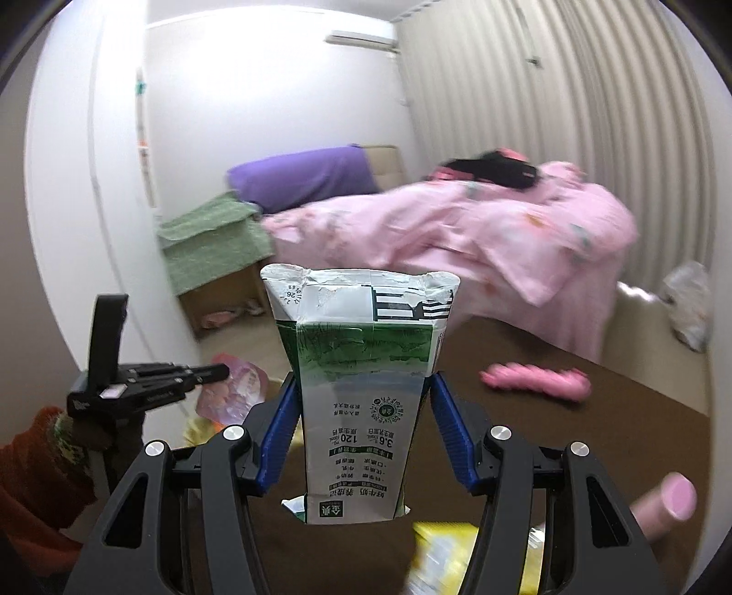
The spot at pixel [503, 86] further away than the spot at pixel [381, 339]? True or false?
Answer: true
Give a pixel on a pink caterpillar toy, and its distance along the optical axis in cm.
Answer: [535, 380], 31.1 cm
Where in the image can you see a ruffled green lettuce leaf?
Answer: I'd need a view that shows the ruffled green lettuce leaf, and this one doesn't.
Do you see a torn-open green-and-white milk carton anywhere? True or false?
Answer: true
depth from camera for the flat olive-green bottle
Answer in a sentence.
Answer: There isn't a flat olive-green bottle in this view.
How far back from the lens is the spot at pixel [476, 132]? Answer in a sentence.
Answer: The range from the camera to the spot at pixel [476, 132] is 199.8 cm.
